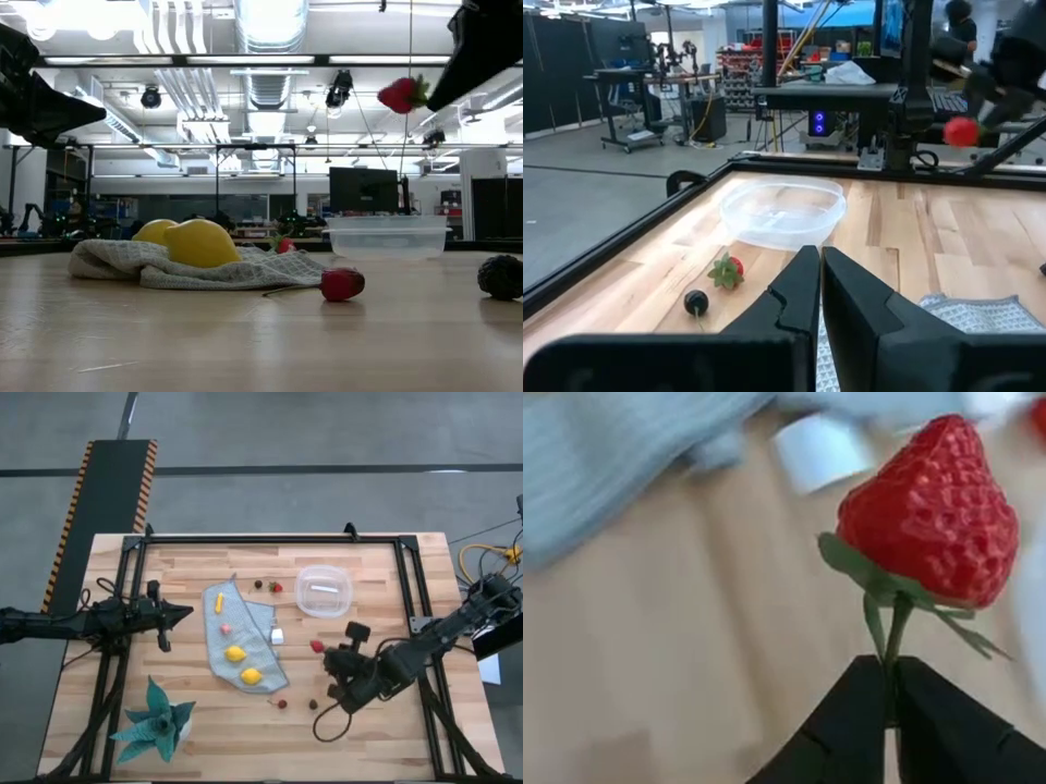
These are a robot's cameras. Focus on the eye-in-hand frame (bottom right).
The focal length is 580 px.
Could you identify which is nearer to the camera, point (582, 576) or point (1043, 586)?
point (582, 576)

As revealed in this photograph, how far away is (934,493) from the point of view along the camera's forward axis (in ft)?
0.37

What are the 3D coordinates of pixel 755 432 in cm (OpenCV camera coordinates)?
(-1.4, -7.8, 29.4)

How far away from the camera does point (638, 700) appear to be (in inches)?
9.83

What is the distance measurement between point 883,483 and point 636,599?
16.6 cm

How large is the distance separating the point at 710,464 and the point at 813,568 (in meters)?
0.07

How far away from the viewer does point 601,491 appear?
0.26 m

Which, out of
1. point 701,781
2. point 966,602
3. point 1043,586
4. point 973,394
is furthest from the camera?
point 973,394

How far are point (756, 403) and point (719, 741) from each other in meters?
0.16

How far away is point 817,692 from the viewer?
0.899 feet

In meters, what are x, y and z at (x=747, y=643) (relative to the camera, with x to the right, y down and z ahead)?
(-0.016, 0.025, 0.269)

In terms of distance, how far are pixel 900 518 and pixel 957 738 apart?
51 mm

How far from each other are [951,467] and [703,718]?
0.570 feet

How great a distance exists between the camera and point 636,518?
0.27 m

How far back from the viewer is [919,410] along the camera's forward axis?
0.33 m

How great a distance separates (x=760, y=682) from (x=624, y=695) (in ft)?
0.19

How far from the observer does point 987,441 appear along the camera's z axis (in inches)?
13.42

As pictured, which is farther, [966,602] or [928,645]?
[928,645]

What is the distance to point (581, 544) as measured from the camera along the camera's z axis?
10.15 inches

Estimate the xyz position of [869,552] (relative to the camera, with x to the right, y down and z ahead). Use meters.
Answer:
(0.017, -0.007, 0.116)

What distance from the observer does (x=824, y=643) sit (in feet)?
0.92

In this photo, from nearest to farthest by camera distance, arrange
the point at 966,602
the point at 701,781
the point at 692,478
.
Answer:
the point at 966,602, the point at 701,781, the point at 692,478

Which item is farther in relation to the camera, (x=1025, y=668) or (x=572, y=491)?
(x=1025, y=668)
